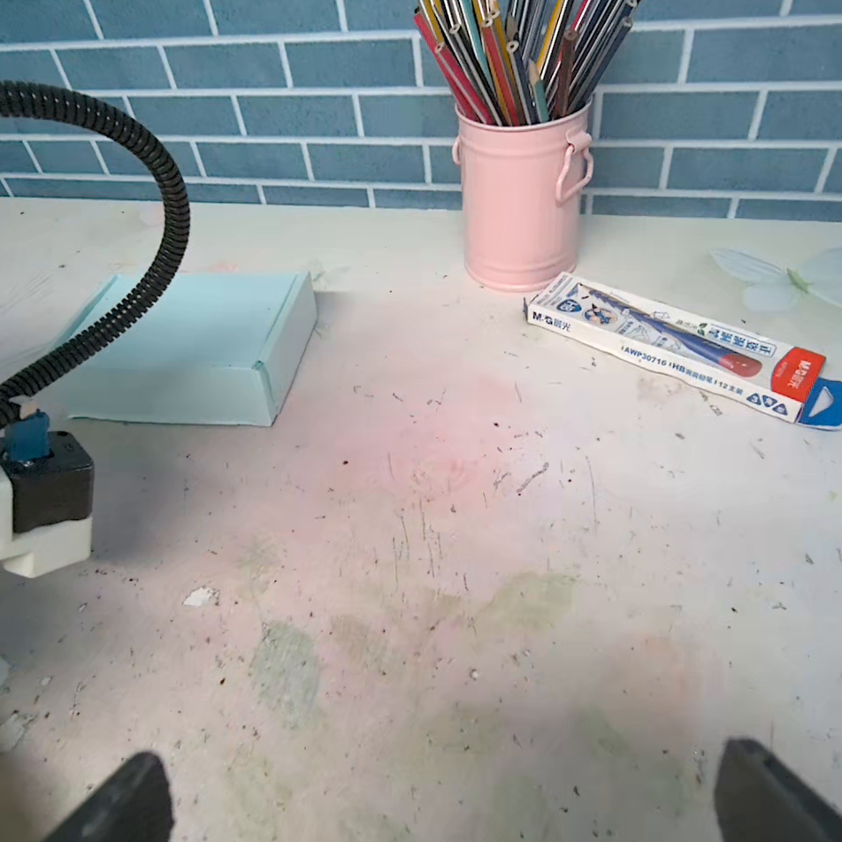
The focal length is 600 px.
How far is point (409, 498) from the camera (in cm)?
34.1
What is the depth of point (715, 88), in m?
0.479
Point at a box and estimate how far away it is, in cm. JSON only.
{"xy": [724, 359], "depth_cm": 37.2}
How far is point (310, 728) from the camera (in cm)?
26.0
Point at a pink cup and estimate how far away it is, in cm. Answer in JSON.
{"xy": [524, 164], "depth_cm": 40.3}
